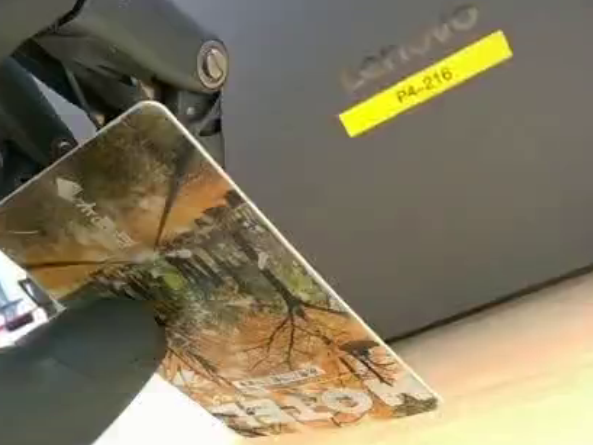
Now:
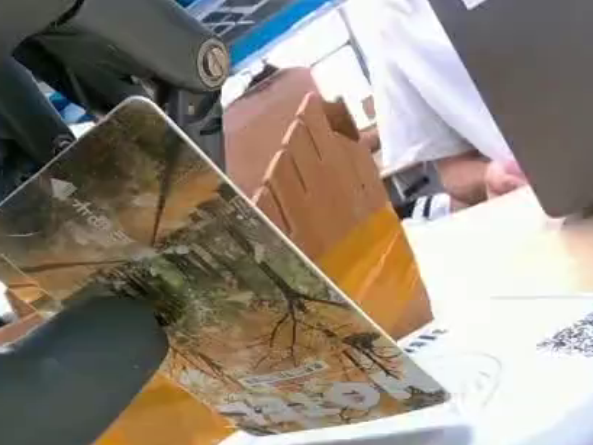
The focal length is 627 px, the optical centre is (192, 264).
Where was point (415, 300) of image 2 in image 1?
out of view
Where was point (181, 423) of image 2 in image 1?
out of view
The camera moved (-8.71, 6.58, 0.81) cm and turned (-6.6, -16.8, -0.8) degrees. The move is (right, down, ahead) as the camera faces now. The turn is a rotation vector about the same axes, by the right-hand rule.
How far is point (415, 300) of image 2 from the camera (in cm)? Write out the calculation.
Match in image 1: out of view, so can't triangulate
Depth ≈ 29.6 cm
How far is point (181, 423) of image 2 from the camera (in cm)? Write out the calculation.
Match in image 1: out of view, so can't triangulate
Depth ≈ 21.6 cm
